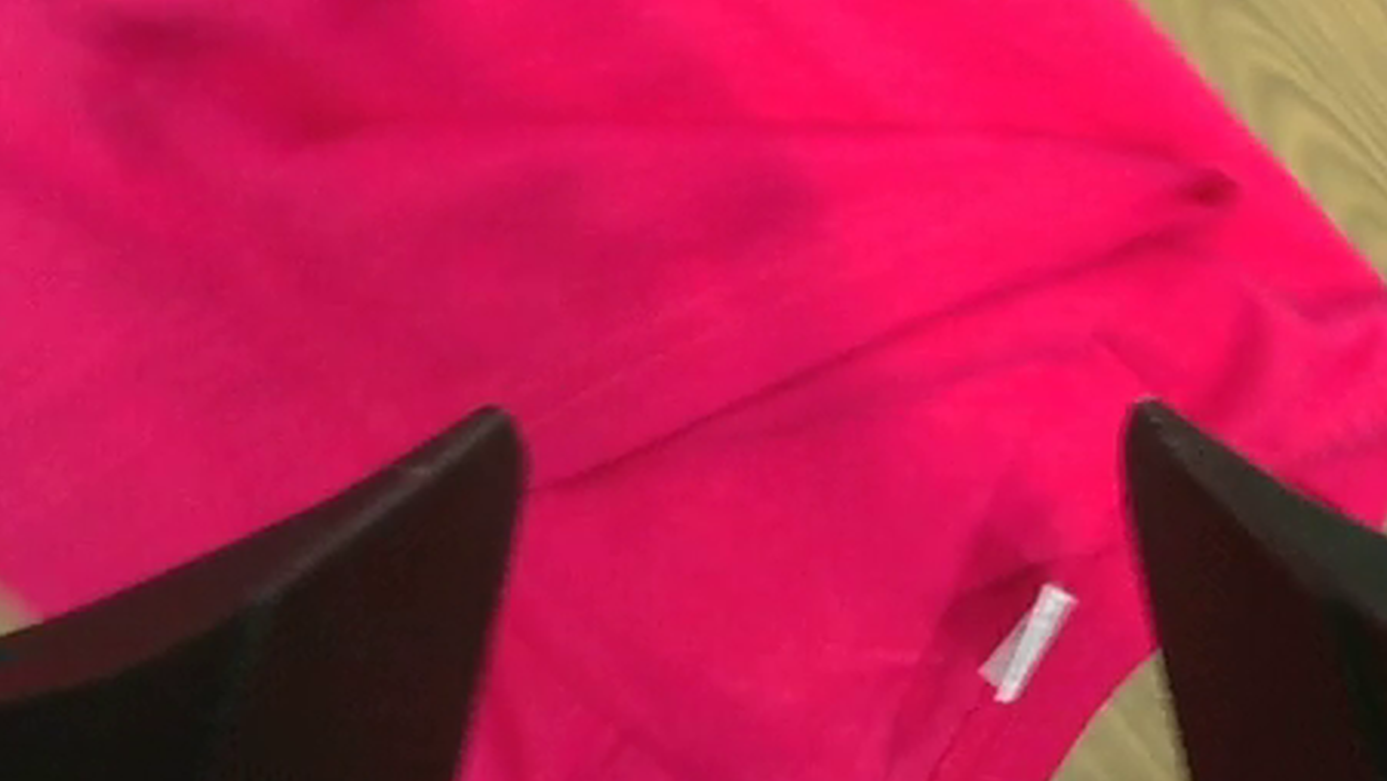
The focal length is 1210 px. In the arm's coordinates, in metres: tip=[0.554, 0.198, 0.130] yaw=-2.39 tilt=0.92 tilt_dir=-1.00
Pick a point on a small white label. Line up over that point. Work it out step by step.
Small white label: at (1031, 641)
Spot straight below the gripper: (717, 384)
Gap right in the picture ≈ 0.071 m
Gap up in the picture ≈ -0.059 m
Picture right, in the arm's axes = (cos(yaw), sin(yaw)) = (cos(-2.39), sin(-2.39)) = (-0.731, -0.683)
Picture up, in the arm's axes = (-sin(yaw), cos(yaw)) = (0.683, -0.731)
Move = gap right * picture right + gap up * picture up = 0.071 * (-0.731, -0.683) + (-0.059) * (0.683, -0.731) = (-0.092, -0.005) m
Goal = tip + move = (0.554, 0.198) + (-0.092, -0.005) = (0.462, 0.193) m
Distance to move = sqrt((-0.092)^2 + (-0.005)^2) = 0.092 m
Already lined up (within 0.02 m)? 0.092 >= 0.02, so no
